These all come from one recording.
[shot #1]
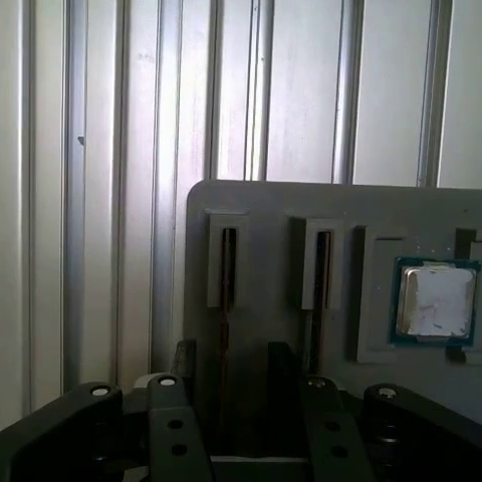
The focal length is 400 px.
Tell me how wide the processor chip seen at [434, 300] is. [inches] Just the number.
1.3
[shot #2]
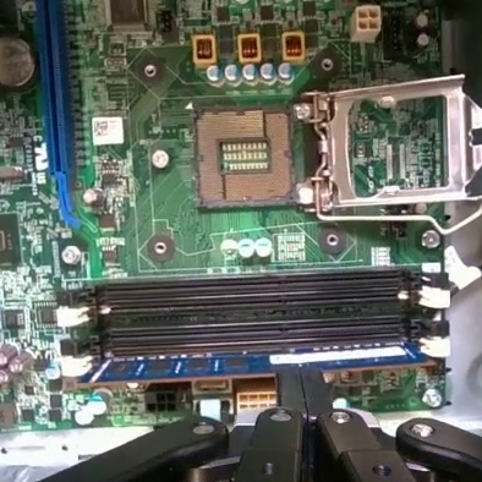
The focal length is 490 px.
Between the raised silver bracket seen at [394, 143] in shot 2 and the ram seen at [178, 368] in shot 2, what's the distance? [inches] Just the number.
5.2
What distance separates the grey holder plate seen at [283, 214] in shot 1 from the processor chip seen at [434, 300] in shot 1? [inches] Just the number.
2.8
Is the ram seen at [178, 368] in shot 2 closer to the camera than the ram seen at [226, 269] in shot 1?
No
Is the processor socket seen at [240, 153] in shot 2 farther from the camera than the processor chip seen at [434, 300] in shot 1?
Yes
